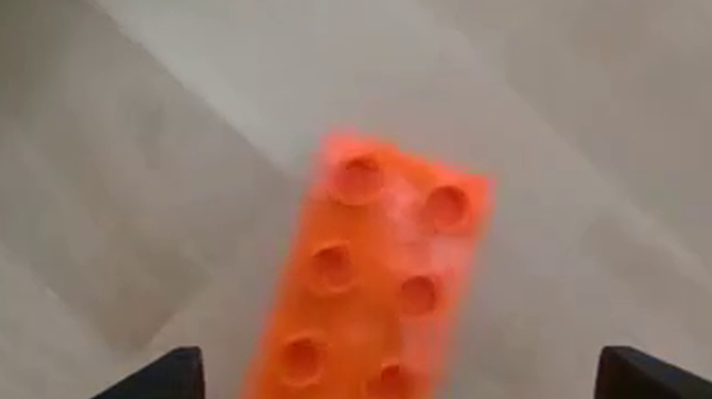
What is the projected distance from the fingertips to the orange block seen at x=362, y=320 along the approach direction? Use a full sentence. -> Measured along the approach axis, the fingertips are short of the orange block seen at x=362, y=320 by 1.8cm.
